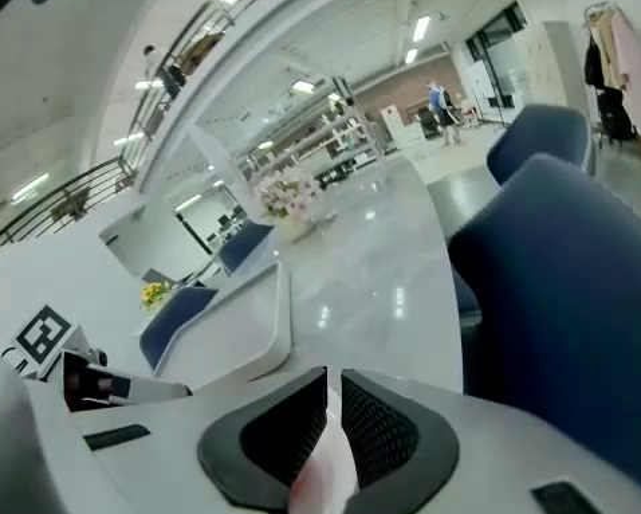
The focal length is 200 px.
A string stretched from pixel x=263, y=257 to pixel x=352, y=279 would measure 434 millimetres.
By my estimate, pixel x=352, y=279 is 300 millimetres from the camera.
Of the pair pixel x=417, y=414 and pixel x=401, y=271, the one farther out is pixel x=401, y=271.
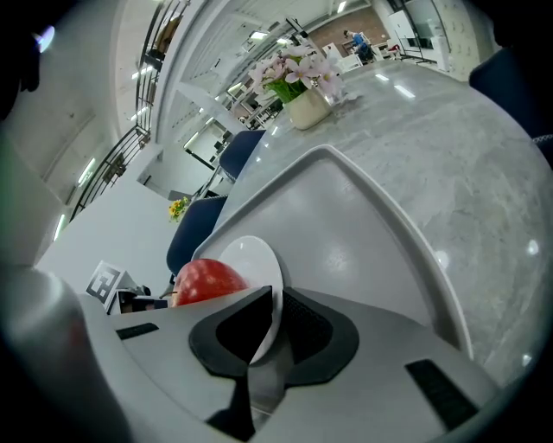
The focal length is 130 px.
A string stretched from pixel x=175, y=129 to pixel x=170, y=207 would measure 4489 millimetres.
By my estimate, pixel x=341, y=165 is 128 millimetres from the camera.
Of the pair pixel x=288, y=189 and pixel x=337, y=210, the one farther out is pixel x=288, y=189.
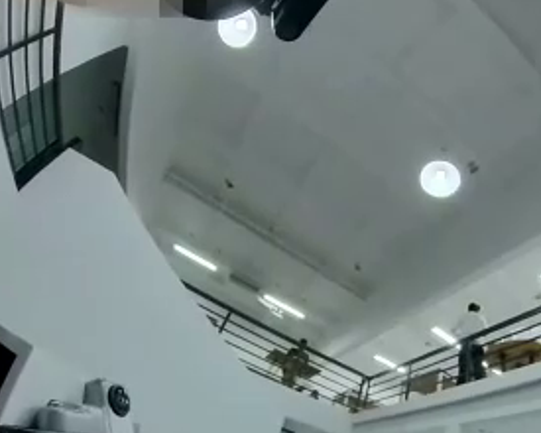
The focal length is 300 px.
A string stretched from pixel x=353, y=304 to pixel x=443, y=288 would measure 2581 millimetres.
By my estimate, pixel x=490, y=235 is 3763 millimetres from the camera.
Of the pair pixel x=353, y=304 and pixel x=180, y=217, the one farther out is pixel x=180, y=217.
